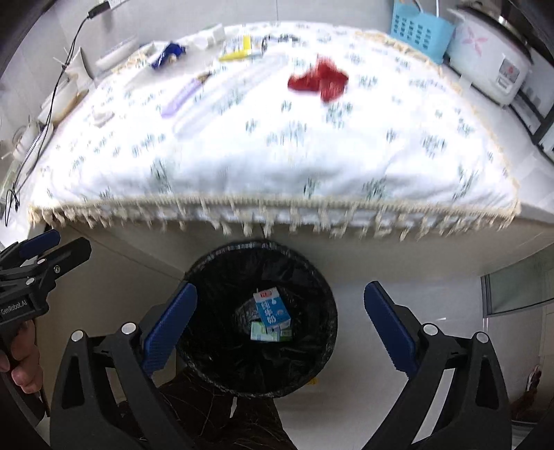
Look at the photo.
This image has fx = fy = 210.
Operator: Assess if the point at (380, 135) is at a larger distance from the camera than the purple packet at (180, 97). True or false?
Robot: false
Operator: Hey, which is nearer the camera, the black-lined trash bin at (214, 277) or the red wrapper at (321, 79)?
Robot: Checking the black-lined trash bin at (214, 277) against the red wrapper at (321, 79), the one with less depth is the red wrapper.
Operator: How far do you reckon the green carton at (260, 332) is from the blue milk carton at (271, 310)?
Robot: The blue milk carton at (271, 310) lies at a distance from the green carton at (260, 332) of about 6.7 cm.
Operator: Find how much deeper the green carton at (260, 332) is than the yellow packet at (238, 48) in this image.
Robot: The camera's distance to the green carton at (260, 332) is greater than its distance to the yellow packet at (238, 48) by 22.4 cm.
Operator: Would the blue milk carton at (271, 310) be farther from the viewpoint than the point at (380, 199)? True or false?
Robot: true
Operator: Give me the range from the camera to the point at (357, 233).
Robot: From where the picture was taken, the point at (357, 233) is about 26.1 cm away.
